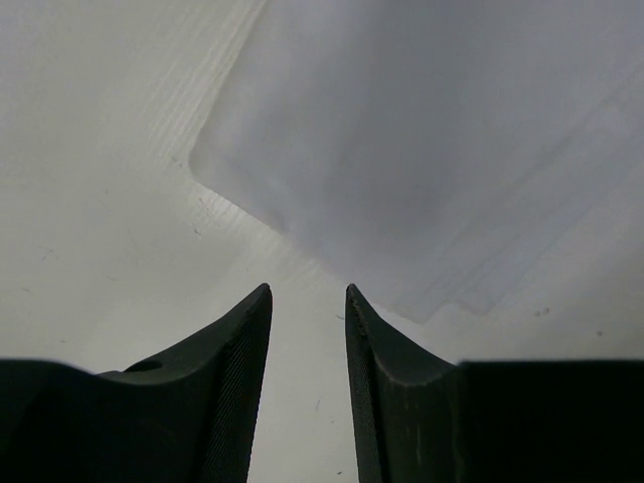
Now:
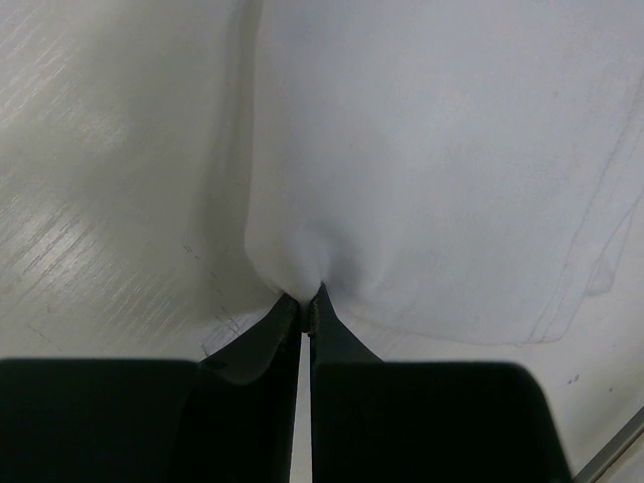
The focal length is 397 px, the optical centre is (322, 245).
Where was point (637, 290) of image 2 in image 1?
[620, 228]
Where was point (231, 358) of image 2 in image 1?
on the gripper
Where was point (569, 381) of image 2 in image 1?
[535, 312]
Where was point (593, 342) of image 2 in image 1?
[562, 277]
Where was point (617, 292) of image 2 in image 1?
[588, 227]
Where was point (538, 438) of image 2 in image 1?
on the gripper
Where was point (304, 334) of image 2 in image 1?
on the gripper
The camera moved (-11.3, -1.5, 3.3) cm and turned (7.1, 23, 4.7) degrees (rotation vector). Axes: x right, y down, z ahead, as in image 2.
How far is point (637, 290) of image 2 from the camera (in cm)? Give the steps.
Match in image 1: (620, 228)
Lens distortion: small
With the camera's turn undone = (620, 228) rotated by (-7.1, -23, -4.7) degrees = (420, 262)
Disparity in x = 420 - 637 = -217 px
Pixels from centre = 420 - 322 = 98 px
Depth = (focal length * move right - pixels from centre * move ahead) / disparity = (397 * (-11.3) - 98 * 3.3) / (-217) = (-4486.1 - 323.4) / (-217) = -4809.5 / (-217) = 22.2 cm
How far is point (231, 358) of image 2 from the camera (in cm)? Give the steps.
Match in image 1: it moves with the camera, so can't triangulate
Estimated depth: about 7.9 cm
